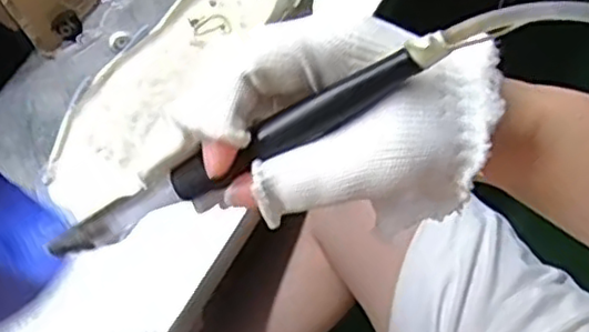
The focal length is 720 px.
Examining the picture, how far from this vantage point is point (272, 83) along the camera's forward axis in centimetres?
25.9

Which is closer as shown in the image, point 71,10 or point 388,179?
point 388,179

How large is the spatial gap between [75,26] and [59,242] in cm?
38.0

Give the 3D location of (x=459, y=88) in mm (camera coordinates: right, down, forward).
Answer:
(59, -28, 264)

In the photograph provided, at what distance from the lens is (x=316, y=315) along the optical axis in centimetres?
65.1

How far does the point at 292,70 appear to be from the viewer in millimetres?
259

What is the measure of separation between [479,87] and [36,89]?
17.60 inches

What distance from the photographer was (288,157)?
25.7 centimetres

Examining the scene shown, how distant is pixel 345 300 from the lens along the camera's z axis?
25.18 inches

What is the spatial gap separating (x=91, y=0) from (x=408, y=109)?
426mm

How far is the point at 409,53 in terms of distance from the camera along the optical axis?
249 mm

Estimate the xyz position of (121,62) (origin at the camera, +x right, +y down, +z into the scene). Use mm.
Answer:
(-141, -84, 581)

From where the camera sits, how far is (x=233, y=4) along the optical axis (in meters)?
0.59

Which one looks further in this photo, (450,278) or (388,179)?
(450,278)

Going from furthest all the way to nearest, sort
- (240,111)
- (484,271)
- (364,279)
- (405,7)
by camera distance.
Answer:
(405,7) > (364,279) > (484,271) > (240,111)

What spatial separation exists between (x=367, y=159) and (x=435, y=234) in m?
0.34

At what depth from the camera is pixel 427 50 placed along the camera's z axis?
24.6 cm

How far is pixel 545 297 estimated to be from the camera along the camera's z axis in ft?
1.79

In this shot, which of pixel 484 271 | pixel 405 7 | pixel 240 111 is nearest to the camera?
pixel 240 111

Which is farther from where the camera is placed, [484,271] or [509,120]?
[484,271]

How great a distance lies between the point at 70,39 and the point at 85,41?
13mm

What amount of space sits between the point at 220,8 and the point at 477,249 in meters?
0.28

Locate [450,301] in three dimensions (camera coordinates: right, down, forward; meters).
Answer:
(0.120, 0.104, 0.567)
